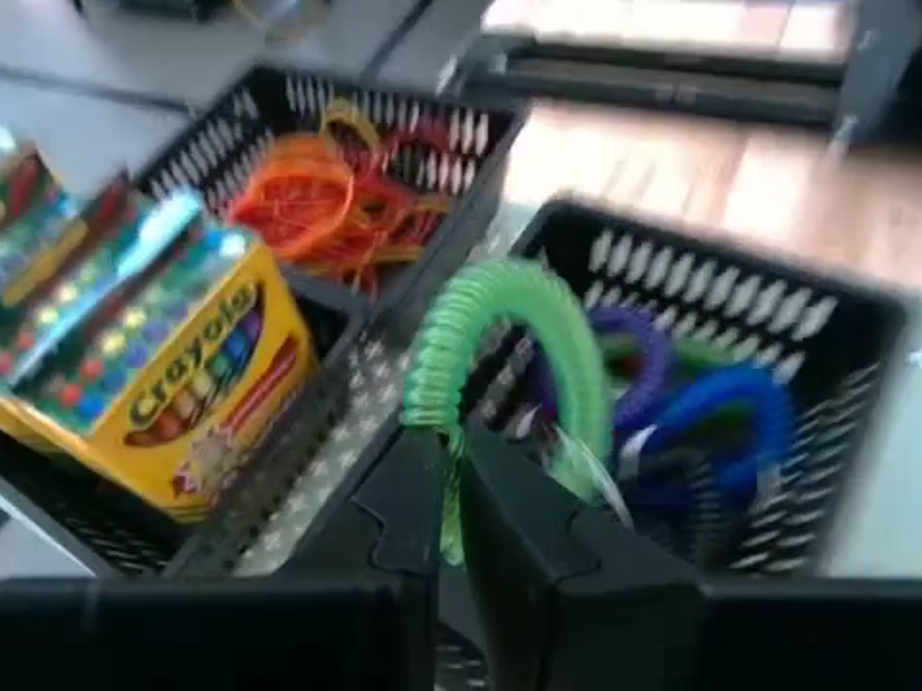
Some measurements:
need width of the yellow-green crayon box near [160, 405]
About 7.9 centimetres across.
Tell me which of the yellow-green crayon box near [160, 405] and the basket near [275, 102] sits nearer to the lens.
The yellow-green crayon box is in front.
